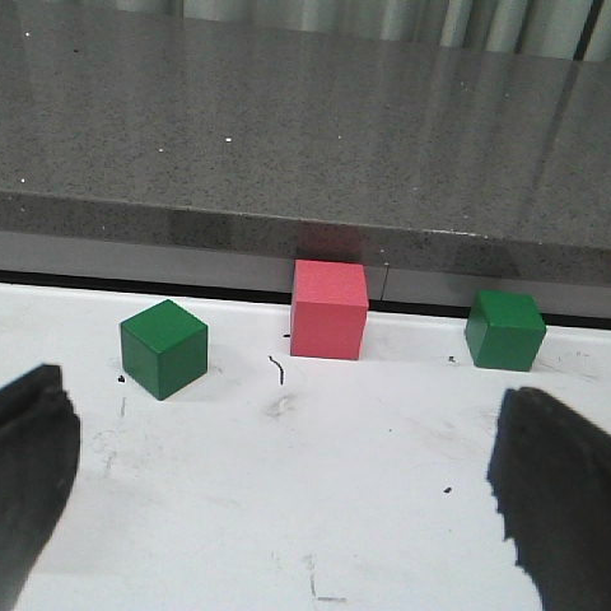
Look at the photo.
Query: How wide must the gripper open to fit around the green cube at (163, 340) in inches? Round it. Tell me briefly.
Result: 3 inches wide.
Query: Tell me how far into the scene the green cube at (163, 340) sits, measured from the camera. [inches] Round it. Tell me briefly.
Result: Roughly 18 inches.
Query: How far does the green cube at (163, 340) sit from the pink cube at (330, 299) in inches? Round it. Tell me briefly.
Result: Somewhere around 5 inches.
